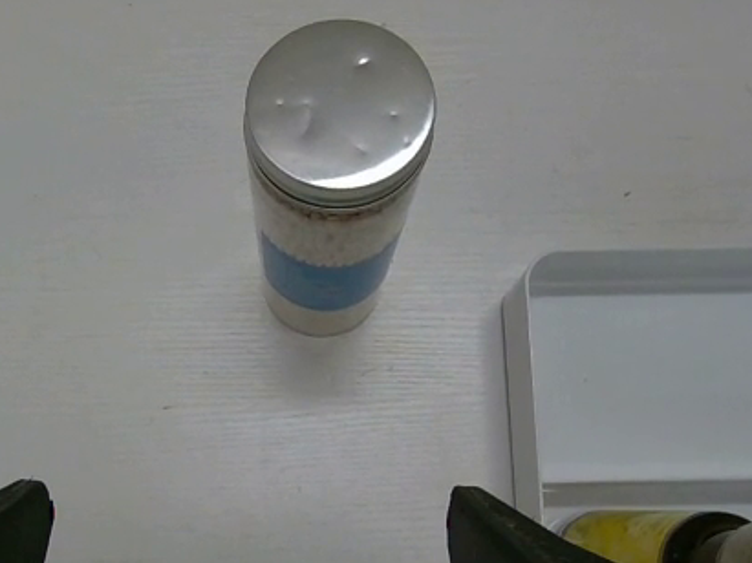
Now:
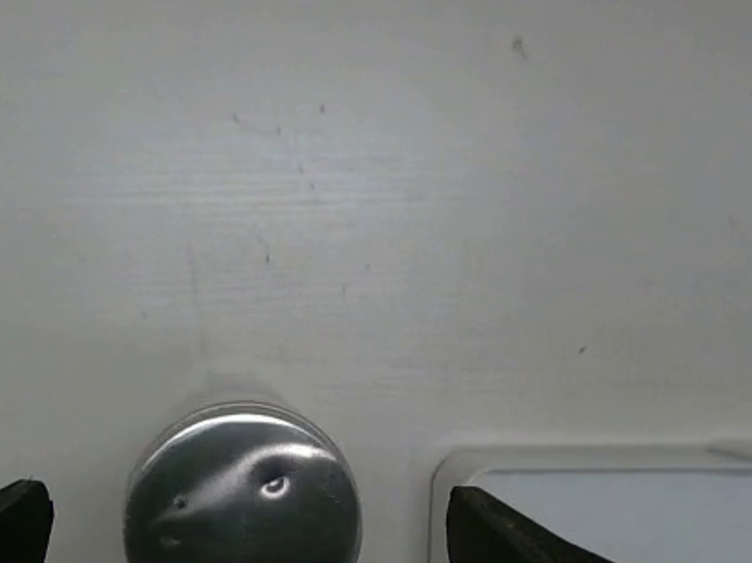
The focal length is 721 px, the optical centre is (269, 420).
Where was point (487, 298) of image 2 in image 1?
[536, 156]
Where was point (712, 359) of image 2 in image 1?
[751, 198]
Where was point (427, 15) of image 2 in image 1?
out of view
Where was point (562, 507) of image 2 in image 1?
[629, 326]
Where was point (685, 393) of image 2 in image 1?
[730, 228]
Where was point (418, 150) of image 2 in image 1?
[464, 50]
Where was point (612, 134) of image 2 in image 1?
[626, 30]
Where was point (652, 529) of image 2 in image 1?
[722, 346]
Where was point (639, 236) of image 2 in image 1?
[663, 103]
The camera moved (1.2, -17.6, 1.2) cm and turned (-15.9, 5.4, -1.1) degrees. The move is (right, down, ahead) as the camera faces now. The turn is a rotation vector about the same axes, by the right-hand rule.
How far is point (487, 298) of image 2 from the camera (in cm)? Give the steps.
Same point in image 1: (536, 156)
Lens distortion: small
Without the rotation = (536, 156) rotated by (15.9, -5.4, 1.1) degrees = (503, -84)
Disparity in y = -84 - 298 = -382 px
Pixels from centre = -84 - 420 = -504 px
Depth = (focal length × move down - pixels from centre × move ahead) / disparity = (721 × (-17.6) - (-504) × 1.2) / (-382) = (-12689.6 - (-604.8)) / (-382) = -12084.8 / (-382) = 31.6 cm
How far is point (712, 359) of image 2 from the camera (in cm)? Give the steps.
Same point in image 1: (751, 198)
Lens distortion: small
Without the rotation = (751, 198) rotated by (15.9, -5.4, 1.1) degrees = (719, -16)
Disparity in y = -16 - 359 = -375 px
Pixels from centre = -16 - 420 = -436 px
Depth = (focal length × move down - pixels from centre × move ahead) / disparity = (721 × (-17.6) - (-436) × 1.2) / (-375) = (-12689.6 - (-523.2)) / (-375) = -12166.4 / (-375) = 32.4 cm
